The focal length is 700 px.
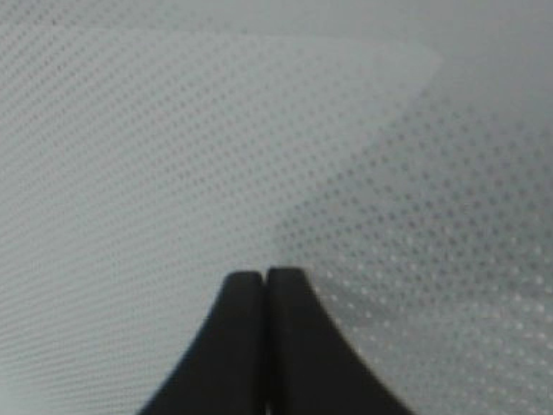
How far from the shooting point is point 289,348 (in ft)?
0.304

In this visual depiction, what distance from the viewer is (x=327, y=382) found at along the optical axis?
3.33 inches

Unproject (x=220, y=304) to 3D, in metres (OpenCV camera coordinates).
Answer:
(-0.008, 0.014, 0.106)

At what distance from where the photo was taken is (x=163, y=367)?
0.625 feet

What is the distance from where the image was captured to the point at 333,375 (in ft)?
0.283

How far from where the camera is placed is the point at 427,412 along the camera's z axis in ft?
0.461

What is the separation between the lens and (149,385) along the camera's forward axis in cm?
20.0

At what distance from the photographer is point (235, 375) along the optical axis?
87 mm

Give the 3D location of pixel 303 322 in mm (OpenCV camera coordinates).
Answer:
(4, 16, 99)

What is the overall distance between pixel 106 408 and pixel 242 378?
14.8 cm

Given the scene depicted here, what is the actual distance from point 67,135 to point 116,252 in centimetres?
3.2

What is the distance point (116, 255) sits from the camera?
17.6cm

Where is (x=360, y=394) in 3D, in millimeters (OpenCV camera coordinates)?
(9, 21, 82)

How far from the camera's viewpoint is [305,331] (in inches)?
3.81

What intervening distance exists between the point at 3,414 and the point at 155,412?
8.59 inches
